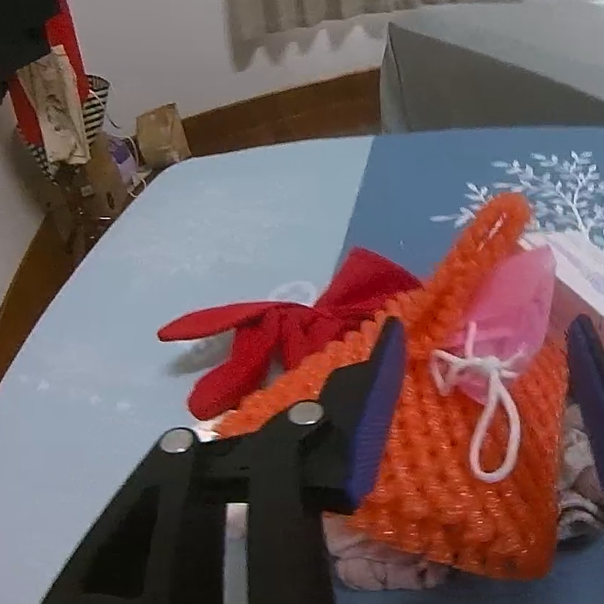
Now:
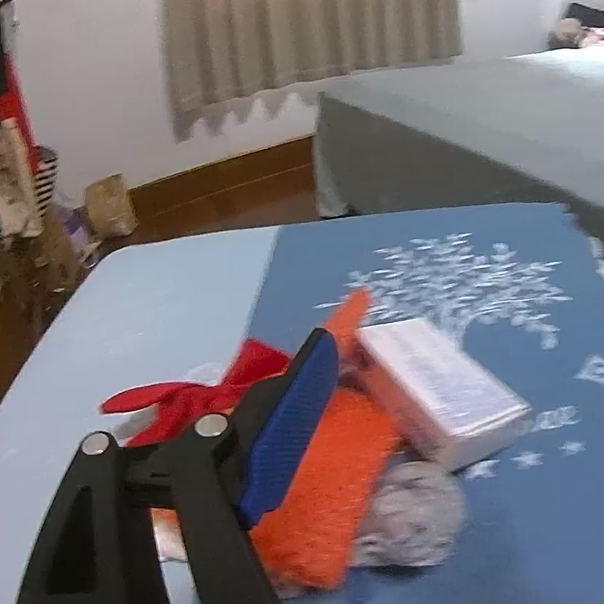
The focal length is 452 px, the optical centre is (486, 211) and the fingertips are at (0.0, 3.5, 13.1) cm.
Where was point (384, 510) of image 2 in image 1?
[577, 463]
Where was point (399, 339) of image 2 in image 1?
[563, 251]
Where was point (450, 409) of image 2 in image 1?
out of view
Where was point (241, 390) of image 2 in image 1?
[347, 315]
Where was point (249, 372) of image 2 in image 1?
[358, 289]
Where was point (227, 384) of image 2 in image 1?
[328, 303]
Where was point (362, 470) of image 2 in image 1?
[545, 411]
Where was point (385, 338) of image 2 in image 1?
[552, 248]
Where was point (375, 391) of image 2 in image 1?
[552, 311]
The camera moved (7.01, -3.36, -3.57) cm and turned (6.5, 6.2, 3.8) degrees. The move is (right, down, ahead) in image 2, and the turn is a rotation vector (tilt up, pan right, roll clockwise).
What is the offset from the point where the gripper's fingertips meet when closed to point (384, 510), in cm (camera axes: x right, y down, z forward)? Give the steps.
In image 1: (577, 463)
Lens distortion: too large to triangulate
Estimated depth ≈ 16.3 cm
Right of the camera ≈ -4.5 cm
Down from the camera ≈ 13.2 cm
From the fingertips = (right, down, depth) - fingertips = (-4.5, 13.2, 16.3) - (0.0, 3.5, 13.1) = (-4.5, 9.7, 3.2) cm
Between the fingers? no
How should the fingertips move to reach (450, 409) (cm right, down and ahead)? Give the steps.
In image 1: out of view, so can't triangulate
Estimated depth ≈ 21.6 cm
Right of the camera ≈ -1.9 cm
Down from the camera ≈ 10.2 cm
From the fingertips = (right, down, depth) - fingertips = (-1.9, 10.2, 21.6) - (0.0, 3.5, 13.1) = (-1.9, 6.7, 8.5) cm
Between the fingers? no
